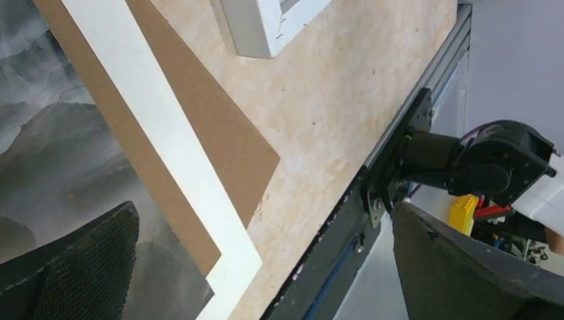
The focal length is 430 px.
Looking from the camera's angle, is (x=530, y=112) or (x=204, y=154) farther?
(x=530, y=112)

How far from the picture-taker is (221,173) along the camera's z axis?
26.4 cm

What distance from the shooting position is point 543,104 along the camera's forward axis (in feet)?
2.410

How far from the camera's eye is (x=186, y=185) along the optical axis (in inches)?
9.45

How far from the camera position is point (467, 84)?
2.509 feet

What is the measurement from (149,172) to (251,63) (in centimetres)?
9.7

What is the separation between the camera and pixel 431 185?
50.1cm

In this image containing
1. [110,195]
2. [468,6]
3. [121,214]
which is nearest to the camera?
[121,214]

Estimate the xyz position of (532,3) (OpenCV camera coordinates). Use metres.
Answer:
(0.366, -0.229, 0.641)

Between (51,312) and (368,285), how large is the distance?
50.0 centimetres

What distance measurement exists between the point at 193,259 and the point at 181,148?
0.071 m

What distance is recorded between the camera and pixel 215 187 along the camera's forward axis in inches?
10.35

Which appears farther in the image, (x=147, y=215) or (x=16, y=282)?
(x=147, y=215)

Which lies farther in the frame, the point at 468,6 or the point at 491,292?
the point at 468,6

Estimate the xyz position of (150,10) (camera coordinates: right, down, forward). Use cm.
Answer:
(-6.1, -6.9, 19.6)

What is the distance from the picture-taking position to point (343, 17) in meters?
0.353

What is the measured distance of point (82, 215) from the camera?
0.616 ft

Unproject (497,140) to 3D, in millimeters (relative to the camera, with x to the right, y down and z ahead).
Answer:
(214, -19, 438)

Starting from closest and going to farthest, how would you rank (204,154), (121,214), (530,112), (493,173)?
(121,214)
(204,154)
(493,173)
(530,112)

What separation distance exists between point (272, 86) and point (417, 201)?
0.430 meters

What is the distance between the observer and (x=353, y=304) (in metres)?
0.517

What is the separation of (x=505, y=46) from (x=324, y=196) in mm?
492

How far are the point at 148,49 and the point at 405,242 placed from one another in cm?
14.1
